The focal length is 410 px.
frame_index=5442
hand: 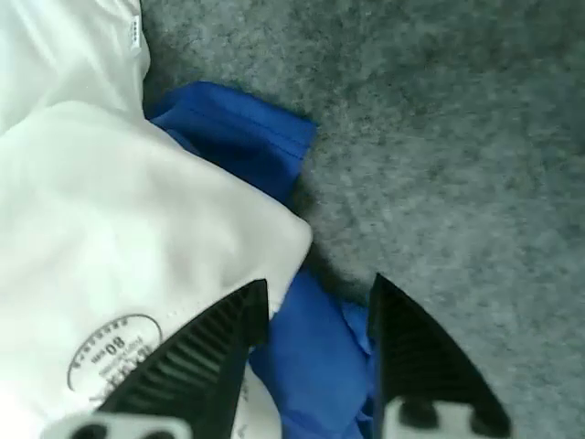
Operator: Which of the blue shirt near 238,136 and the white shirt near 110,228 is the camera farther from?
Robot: That would be the blue shirt.
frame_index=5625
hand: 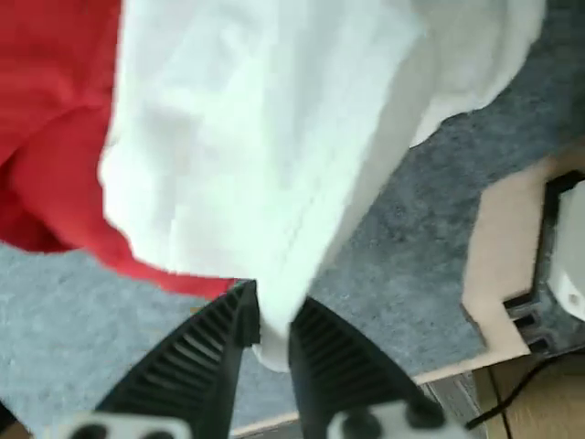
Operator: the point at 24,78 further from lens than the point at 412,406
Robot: Yes.
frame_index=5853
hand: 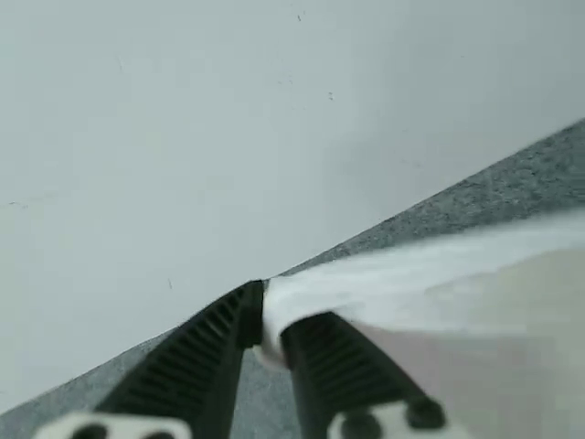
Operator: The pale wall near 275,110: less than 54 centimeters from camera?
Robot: Yes.
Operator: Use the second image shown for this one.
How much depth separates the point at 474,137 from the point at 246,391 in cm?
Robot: Around 9.5 centimeters deeper.
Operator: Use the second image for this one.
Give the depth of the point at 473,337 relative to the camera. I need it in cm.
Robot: Approximately 22.6 centimeters.
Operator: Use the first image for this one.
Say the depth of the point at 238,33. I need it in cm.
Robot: The camera is 18.1 centimeters from the point at 238,33.
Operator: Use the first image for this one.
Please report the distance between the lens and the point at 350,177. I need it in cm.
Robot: The depth is 19.1 centimeters.
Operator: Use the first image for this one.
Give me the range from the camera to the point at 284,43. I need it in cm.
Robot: Roughly 17.8 centimeters from the viewpoint.
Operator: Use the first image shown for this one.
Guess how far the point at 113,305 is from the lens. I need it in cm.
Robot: About 13.3 centimeters.
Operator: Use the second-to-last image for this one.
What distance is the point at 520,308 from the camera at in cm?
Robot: Around 21.3 centimeters.
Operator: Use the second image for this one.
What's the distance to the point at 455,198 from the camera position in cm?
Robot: Somewhere near 20.0 centimeters.
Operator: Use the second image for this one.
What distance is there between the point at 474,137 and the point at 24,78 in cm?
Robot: 18.5 centimeters
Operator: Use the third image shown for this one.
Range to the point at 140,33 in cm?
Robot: About 22.1 centimeters.
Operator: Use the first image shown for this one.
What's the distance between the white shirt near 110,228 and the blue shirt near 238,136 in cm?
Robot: Around 7.2 centimeters.
